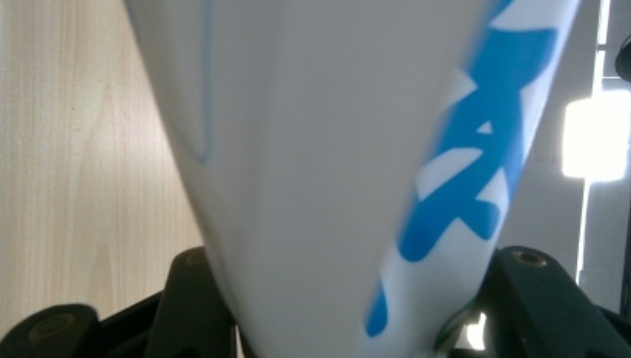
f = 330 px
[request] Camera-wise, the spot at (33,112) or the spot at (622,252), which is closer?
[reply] The spot at (33,112).
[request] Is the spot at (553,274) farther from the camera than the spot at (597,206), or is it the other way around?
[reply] The spot at (597,206).
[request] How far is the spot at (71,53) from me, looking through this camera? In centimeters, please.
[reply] Roughly 15.1 cm.
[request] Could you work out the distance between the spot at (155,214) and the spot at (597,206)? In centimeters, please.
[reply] Roughly 165.3 cm.
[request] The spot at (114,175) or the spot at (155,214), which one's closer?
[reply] The spot at (114,175).
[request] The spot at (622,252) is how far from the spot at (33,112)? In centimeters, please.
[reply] Roughly 183.0 cm.
